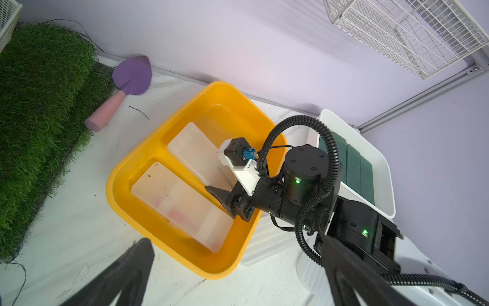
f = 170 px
Question: If the purple-headed trowel at [132, 74] swapped spots with whatever lies at the centre of the frame, would the purple-headed trowel at [132, 74] head right or left?
Answer: Right.

Question: Swiping the purple-headed trowel at [132, 74] toward the gripper: left or right, from the camera's view?
Answer: Right.

Question: Bucketing x into two bins where bin 0 is the left half, which does the part of the yellow tub at [132, 164] fall in, column 1 or column 0?
Answer: Column 0.

